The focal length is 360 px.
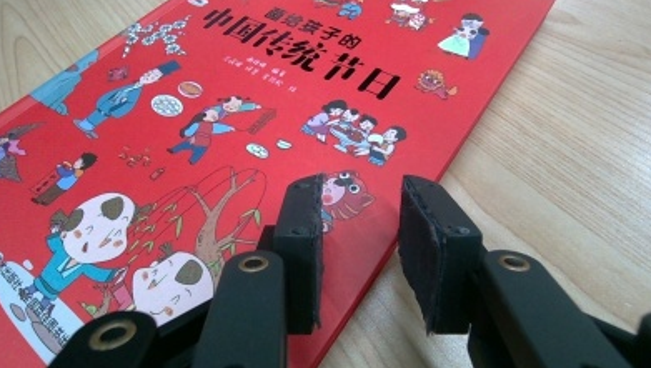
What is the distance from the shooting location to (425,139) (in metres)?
0.13

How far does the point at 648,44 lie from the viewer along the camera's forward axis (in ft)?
0.52

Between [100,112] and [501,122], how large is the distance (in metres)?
0.17

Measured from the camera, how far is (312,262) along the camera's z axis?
71 mm

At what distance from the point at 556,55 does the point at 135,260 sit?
0.622 feet

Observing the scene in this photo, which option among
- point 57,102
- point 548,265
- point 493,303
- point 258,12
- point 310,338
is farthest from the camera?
point 258,12

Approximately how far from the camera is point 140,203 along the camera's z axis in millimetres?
127

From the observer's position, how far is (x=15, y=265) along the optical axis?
0.12 metres

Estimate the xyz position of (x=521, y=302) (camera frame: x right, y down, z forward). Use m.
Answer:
(0.031, 0.019, 0.056)

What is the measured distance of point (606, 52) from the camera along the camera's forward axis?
0.518ft

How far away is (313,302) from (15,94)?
205 mm

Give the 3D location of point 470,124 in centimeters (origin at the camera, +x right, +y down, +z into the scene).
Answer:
(5.4, -2.2, 13.2)

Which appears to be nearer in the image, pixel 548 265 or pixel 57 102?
pixel 548 265

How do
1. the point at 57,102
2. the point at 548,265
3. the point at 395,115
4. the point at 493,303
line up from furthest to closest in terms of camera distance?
the point at 57,102 → the point at 395,115 → the point at 548,265 → the point at 493,303

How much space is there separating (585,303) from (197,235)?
120 millimetres

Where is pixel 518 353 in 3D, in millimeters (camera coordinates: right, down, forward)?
(28, 24, 51)

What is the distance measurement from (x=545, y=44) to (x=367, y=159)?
11.0cm

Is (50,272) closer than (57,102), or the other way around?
(50,272)

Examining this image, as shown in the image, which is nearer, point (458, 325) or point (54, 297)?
point (458, 325)

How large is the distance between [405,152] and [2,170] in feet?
0.51

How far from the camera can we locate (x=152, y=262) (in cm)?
11.5

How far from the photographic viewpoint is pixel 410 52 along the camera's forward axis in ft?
0.51

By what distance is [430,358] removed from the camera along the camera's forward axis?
101mm
